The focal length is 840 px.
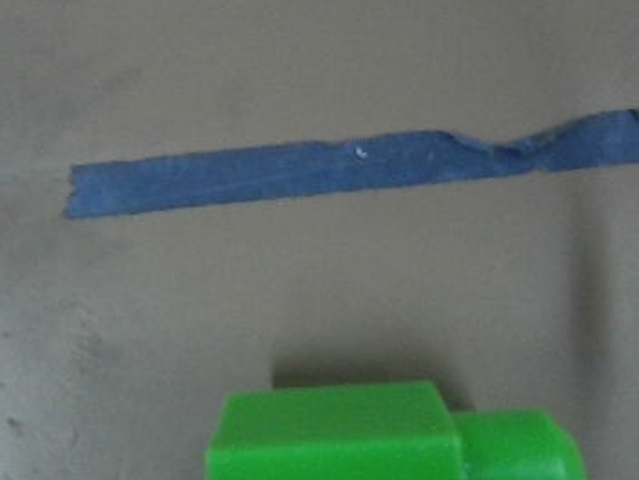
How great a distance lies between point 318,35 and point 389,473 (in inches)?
3.40

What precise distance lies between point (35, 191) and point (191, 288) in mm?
37

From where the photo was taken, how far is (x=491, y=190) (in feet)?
0.555

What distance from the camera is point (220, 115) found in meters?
0.169

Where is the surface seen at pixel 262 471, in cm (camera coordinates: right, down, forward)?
(-0.9, 3.6, 12.9)

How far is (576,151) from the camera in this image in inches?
6.64

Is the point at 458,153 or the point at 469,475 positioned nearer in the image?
the point at 469,475

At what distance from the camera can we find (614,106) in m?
0.168

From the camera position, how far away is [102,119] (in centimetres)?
17.0

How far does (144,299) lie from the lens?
0.172 metres

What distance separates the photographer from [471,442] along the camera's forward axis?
140mm

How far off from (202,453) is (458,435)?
64 millimetres

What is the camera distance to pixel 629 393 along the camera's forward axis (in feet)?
0.566

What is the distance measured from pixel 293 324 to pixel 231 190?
0.098 ft

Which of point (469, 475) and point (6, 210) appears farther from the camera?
point (6, 210)

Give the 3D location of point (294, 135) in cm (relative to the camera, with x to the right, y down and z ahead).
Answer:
(-0.5, -2.1, 16.9)

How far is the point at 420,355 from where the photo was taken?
6.78 inches

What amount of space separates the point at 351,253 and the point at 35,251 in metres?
0.064

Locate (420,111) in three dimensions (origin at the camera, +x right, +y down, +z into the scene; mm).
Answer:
(20, -25, 168)

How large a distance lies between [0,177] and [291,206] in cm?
5.9
